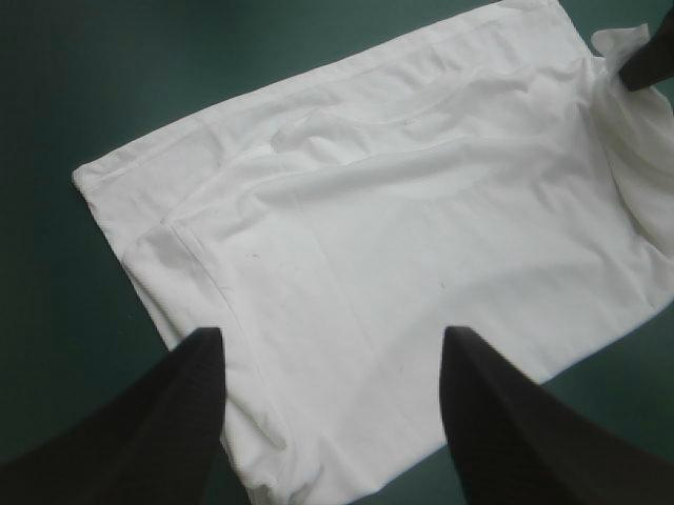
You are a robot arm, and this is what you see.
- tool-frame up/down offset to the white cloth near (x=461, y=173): down: 5.1 cm
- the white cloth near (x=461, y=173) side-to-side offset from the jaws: right: 11.9 cm
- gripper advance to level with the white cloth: 36.0 cm
